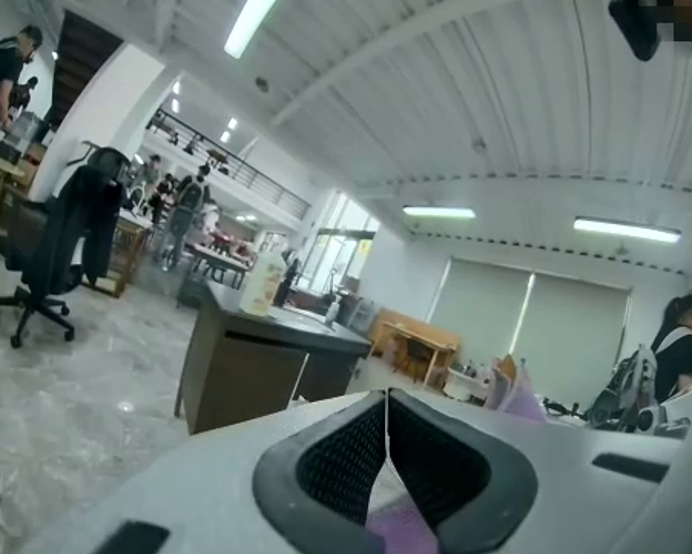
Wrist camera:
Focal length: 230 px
Depth to the cabinet at (x=255, y=366), please.
Answer: about 0.86 m
How far is point (x=563, y=293) from me, looking through this camera?
Answer: about 2.96 m
Can you tell me which is farther away, point (x=384, y=106) or point (x=427, y=238)?
Answer: point (x=427, y=238)
For this photo, is point (x=333, y=152) or point (x=264, y=356) closer to the camera?
Answer: point (x=264, y=356)
